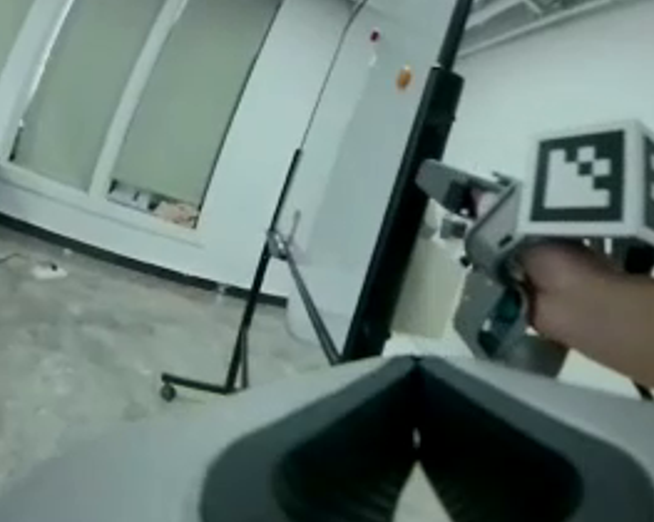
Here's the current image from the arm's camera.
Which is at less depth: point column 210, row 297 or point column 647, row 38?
point column 647, row 38
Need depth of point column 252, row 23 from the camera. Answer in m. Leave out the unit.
2.6
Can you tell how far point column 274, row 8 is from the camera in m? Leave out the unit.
2.7
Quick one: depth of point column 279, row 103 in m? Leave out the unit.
2.8
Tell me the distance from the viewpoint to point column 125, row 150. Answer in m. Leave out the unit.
2.6
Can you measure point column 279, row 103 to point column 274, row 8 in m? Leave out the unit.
0.8
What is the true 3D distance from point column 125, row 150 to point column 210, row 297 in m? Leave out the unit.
1.3
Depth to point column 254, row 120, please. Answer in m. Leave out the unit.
2.8
